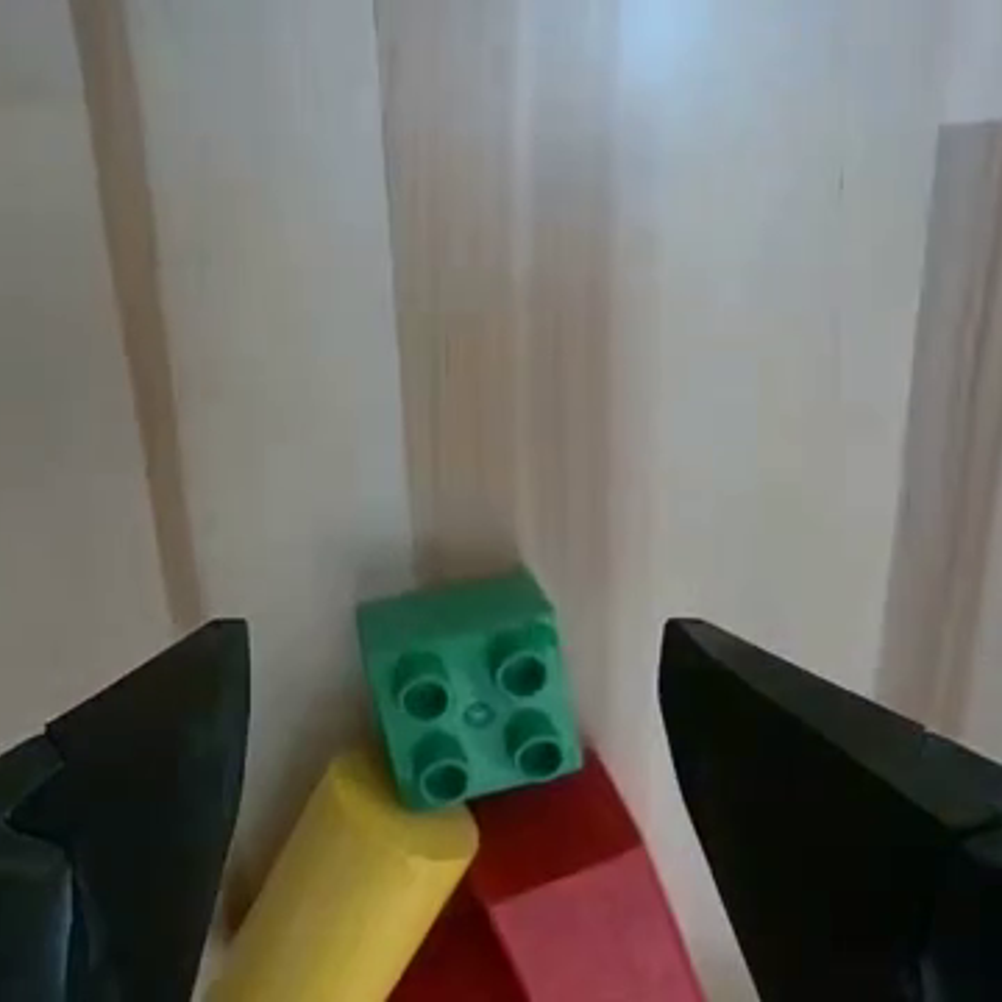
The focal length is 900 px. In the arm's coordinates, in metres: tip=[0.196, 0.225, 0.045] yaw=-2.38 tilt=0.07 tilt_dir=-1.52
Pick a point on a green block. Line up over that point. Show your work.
Green block: at (463, 683)
Where the gripper would land: (417, 526)
Offset right in the image ≈ 0.007 m
Offset up in the image ≈ -0.022 m
Image right, in the arm's axes = (cos(yaw), sin(yaw)) = (cos(-2.38), sin(-2.38)) = (-0.724, -0.690)
Image up, in the arm's axes = (-sin(yaw), cos(yaw)) = (0.690, -0.724)
Move = offset right * image right + offset up * image up = 0.007 * (-0.724, -0.690) + (-0.022) * (0.690, -0.724) = (-0.020, 0.011) m
Target = tip + move = (0.196, 0.225) + (-0.020, 0.011) = (0.176, 0.236) m
Length of the move = sqrt((-0.020)^2 + 0.011^2) = 0.023 m
Lined up already (within 0.02 m)? 0.023 >= 0.02, so no
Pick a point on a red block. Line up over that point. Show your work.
Red block: at (580, 892)
Where the gripper would land: (417, 526)
Offset right in the image ≈ 0.028 m
Offset up in the image ≈ -0.059 m
Image right, in the arm's axes = (cos(yaw), sin(yaw)) = (cos(-2.38), sin(-2.38)) = (-0.724, -0.690)
Image up, in the arm's axes = (-sin(yaw), cos(yaw)) = (0.690, -0.724)
Move = offset right * image right + offset up * image up = 0.028 * (-0.724, -0.690) + (-0.059) * (0.690, -0.724) = (-0.061, 0.023) m
Target = tip + move = (0.196, 0.225) + (-0.061, 0.023) = (0.135, 0.248) m
Length of the move = sqrt((-0.061)^2 + 0.023^2) = 0.065 m
Lined up already (within 0.02 m)? 0.065 >= 0.02, so no
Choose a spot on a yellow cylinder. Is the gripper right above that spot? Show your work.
Yellow cylinder: at (343, 878)
Where the gripper would land: (417, 526)
Offset right in the image ≈ -0.013 m
Offset up in the image ≈ -0.058 m
Image right, in the arm's axes = (cos(yaw), sin(yaw)) = (cos(-2.38), sin(-2.38)) = (-0.724, -0.690)
Image up, in the arm's axes = (-sin(yaw), cos(yaw)) = (0.690, -0.724)
Move = offset right * image right + offset up * image up = -0.013 * (-0.724, -0.690) + (-0.058) * (0.690, -0.724) = (-0.031, 0.051) m
Target = tip + move = (0.196, 0.225) + (-0.031, 0.051) = (0.165, 0.276) m
Length of the move = sqrt((-0.031)^2 + 0.051^2) = 0.060 m
Lined up (within 0.02 m)? 0.060 >= 0.02, so no
